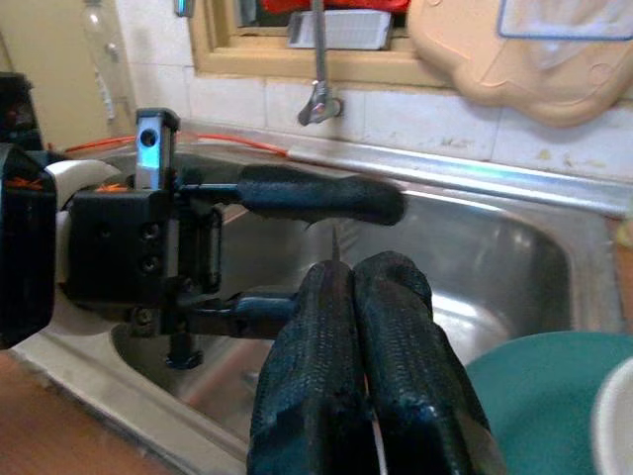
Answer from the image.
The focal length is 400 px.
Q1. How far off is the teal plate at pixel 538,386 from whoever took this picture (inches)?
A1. Close to 8.0 in.

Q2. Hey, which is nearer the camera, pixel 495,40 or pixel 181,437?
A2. I'd say pixel 181,437.

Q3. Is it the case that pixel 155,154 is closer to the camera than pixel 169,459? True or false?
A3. True

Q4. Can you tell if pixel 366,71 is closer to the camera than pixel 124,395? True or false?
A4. False

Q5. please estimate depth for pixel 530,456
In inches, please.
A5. Depth: 7.1 in.

